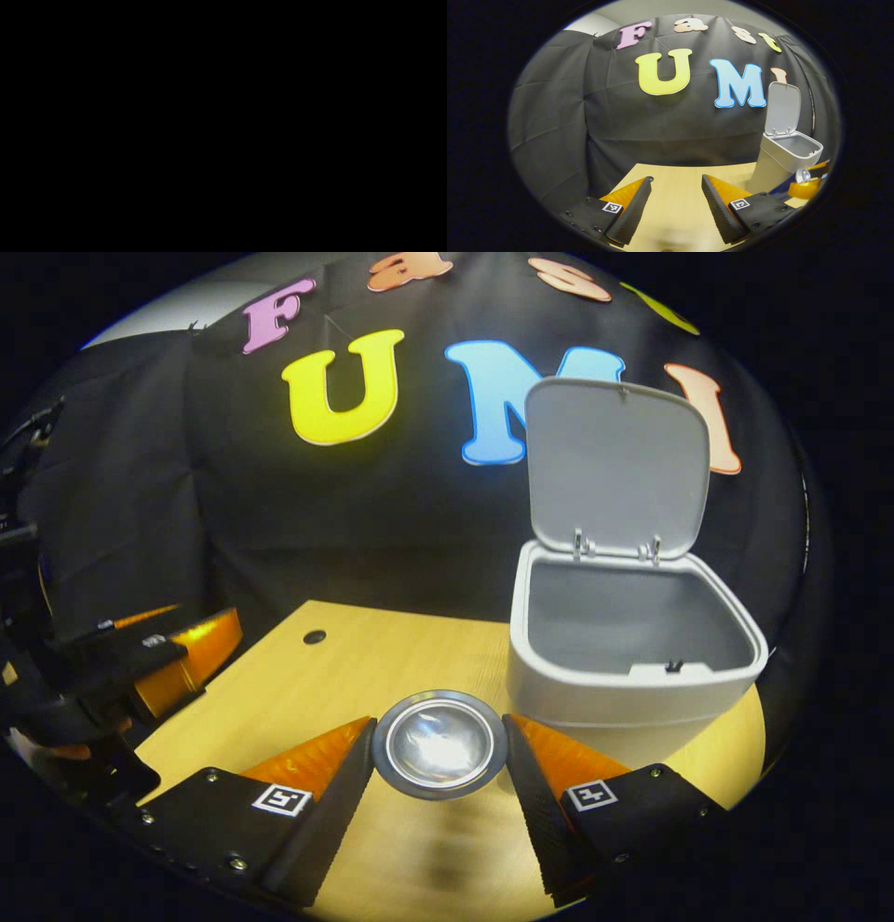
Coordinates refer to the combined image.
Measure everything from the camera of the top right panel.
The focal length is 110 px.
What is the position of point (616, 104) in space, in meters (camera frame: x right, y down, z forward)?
(-0.359, -0.178, 0.650)

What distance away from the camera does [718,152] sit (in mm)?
630

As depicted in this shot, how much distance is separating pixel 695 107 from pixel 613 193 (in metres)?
0.573

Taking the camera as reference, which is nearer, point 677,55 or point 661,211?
point 661,211

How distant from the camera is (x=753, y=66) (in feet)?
1.489

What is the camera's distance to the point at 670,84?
57.3 centimetres

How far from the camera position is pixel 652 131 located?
2.162 ft

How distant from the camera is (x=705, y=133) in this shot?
613mm

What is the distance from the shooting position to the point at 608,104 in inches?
25.99

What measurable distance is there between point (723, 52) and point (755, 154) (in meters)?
0.779

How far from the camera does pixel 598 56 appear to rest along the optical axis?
1.896 ft

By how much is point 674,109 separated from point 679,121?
7.7 centimetres

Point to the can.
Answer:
(802, 175)

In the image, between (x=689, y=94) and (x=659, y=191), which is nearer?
(x=659, y=191)

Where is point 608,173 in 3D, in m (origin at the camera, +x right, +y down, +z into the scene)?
(-0.585, 0.474, 0.838)

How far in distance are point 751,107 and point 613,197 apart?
2.399ft

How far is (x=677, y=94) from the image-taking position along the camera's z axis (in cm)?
58.3

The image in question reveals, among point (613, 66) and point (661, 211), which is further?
point (613, 66)
